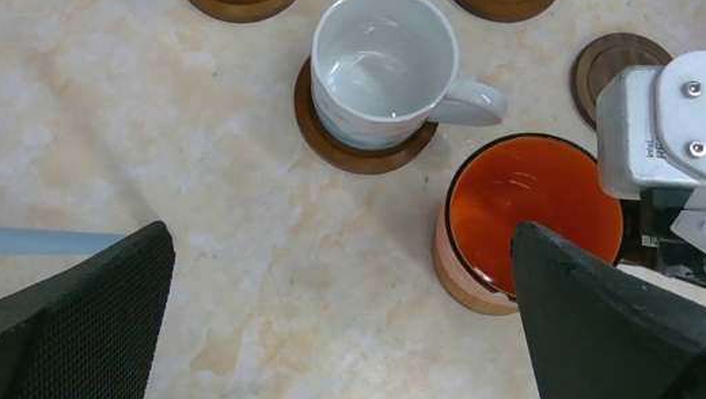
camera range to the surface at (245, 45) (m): 0.440
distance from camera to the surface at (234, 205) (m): 0.422
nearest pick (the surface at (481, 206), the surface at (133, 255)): surface at (133, 255)
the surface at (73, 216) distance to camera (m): 0.412
